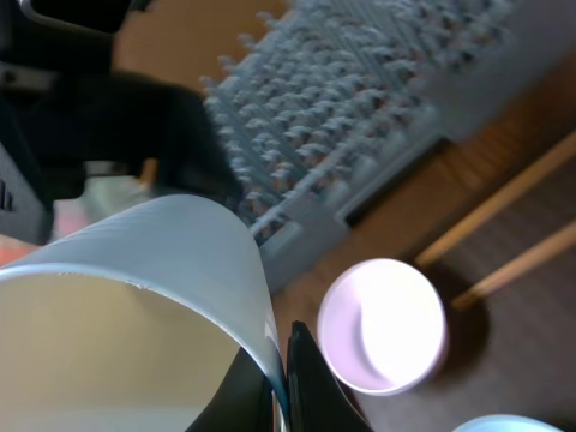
What is the depth value of point (190,400)? Roughly is fine.
=> 5 inches
For this image, determine the depth of point (251,210). Roughly is fine.
=> 23 inches
Compared with point (546,190), is point (252,97) closer to the camera?
=> No
Which object lies further away from the lens, point (233,99) or point (538,358)?
=> Point (233,99)
Range to point (55,130)? Roughly is fine.
=> 7 inches
Estimate the distance that separates point (252,97) and point (190,400). Roughly is fine.
=> 26 inches
